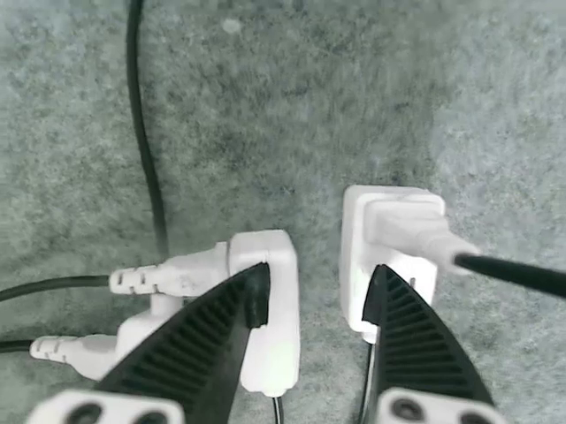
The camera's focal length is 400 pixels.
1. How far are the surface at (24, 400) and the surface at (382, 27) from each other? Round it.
19 cm or so.
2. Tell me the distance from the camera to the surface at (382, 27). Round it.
The depth is 13 cm.
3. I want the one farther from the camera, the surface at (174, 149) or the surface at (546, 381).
That would be the surface at (546, 381).
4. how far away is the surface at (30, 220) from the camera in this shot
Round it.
14 cm, roughly.
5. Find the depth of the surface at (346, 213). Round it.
Maybe 14 cm.
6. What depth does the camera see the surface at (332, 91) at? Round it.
13 cm from the camera.
